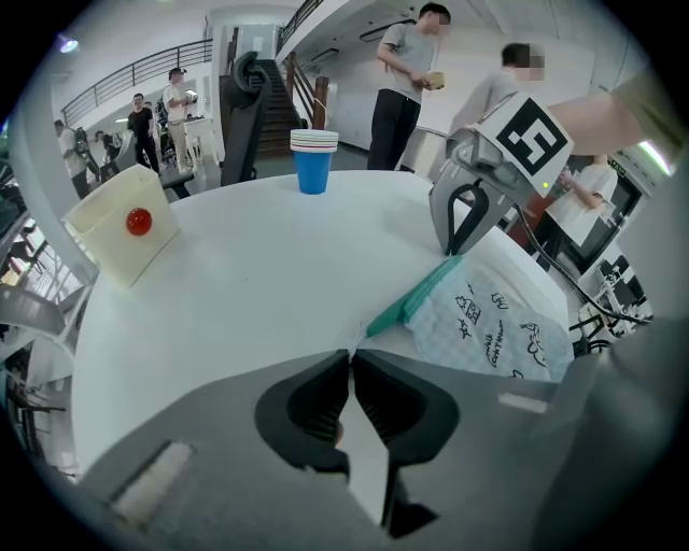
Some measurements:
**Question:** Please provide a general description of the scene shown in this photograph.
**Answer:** The photograph shows a white tabletop in a spacious indoor area, holding a stack of cups, a cream-coloured container with a red round object on its side, and a pale patterned cloth-like item with a green edge. Dark gripper fingers appear in the foreground, and a second gripper bearing a black-and-white square marker is positioned on the right. Several people, a staircase and railings are visible in the background.

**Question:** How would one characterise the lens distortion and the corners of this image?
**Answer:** Strong fisheye distortion with dark corners.

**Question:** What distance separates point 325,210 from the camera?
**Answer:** 22.8 cm

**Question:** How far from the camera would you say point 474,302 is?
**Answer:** 13.0 cm

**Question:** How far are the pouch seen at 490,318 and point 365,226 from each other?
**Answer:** 17.7 cm

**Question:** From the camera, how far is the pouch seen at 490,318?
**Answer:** 11.8 cm

